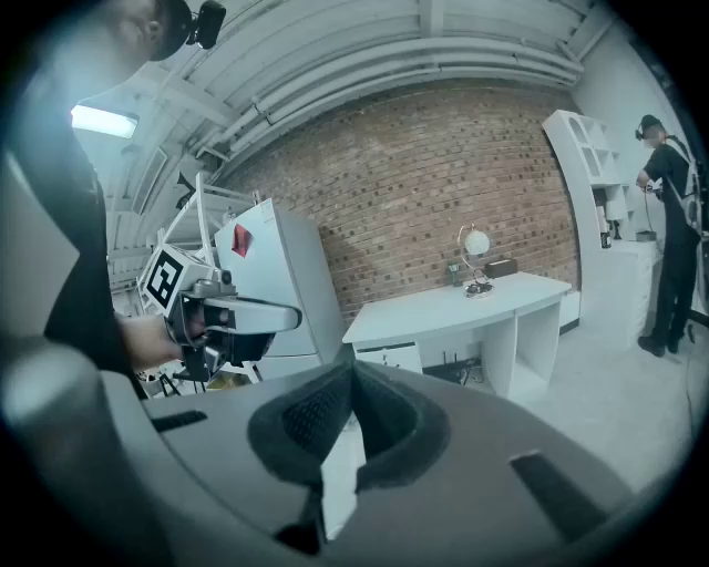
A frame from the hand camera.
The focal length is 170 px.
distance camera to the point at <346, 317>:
1421 millimeters.
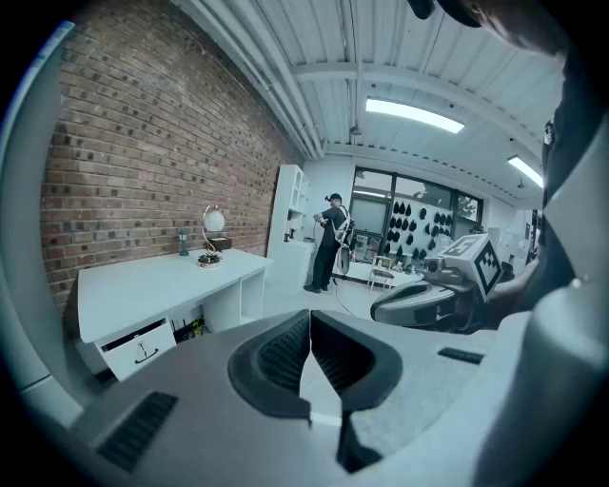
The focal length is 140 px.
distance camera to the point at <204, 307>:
1058 millimeters.
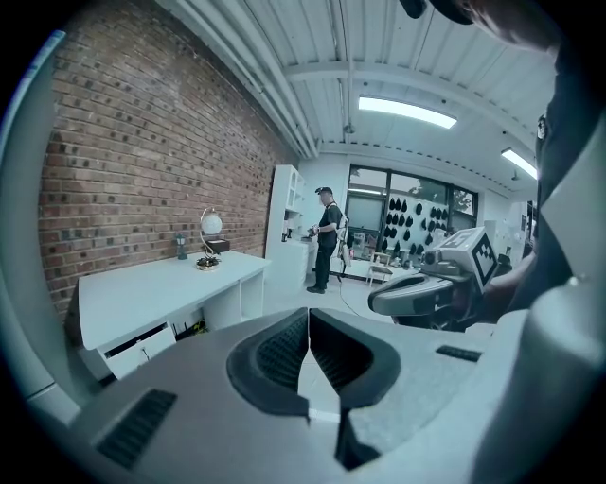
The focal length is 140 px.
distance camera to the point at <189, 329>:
926 millimeters.
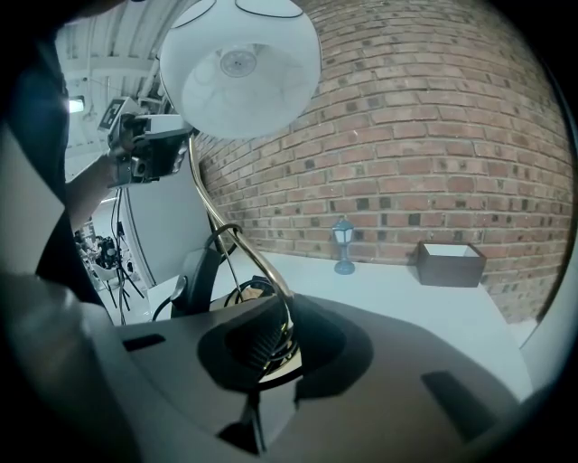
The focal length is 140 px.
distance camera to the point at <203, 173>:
939 millimeters.
